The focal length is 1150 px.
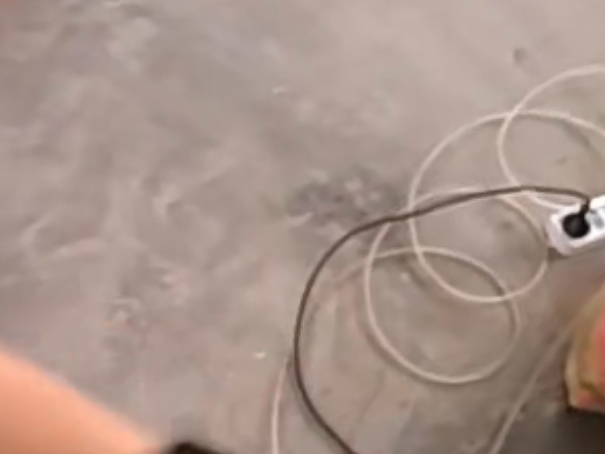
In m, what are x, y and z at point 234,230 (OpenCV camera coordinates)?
(-0.098, 0.004, 1.649)

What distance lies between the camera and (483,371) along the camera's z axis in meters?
1.514

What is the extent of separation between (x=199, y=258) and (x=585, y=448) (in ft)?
1.931

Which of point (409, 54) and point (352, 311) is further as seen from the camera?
point (409, 54)

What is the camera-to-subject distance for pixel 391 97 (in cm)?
171.7

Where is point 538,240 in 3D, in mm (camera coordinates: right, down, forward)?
(328, 18, 1578)

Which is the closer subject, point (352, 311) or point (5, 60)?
point (352, 311)

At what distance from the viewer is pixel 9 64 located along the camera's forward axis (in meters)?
1.754

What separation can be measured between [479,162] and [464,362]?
0.305 meters

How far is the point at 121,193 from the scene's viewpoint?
5.473ft

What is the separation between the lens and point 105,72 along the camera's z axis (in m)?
1.748

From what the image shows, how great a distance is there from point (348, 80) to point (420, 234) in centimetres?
30.5

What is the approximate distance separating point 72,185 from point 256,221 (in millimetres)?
277

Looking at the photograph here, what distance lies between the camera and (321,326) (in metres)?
1.568

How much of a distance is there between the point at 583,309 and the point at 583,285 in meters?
0.070

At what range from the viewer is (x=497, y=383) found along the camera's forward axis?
4.946 feet

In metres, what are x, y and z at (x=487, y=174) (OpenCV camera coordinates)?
(0.266, -0.075, 1.639)

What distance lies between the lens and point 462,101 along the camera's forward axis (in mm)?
1770

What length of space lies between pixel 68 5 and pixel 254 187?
0.419m

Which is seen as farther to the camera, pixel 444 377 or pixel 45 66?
pixel 45 66

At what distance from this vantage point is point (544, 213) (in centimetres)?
157.3
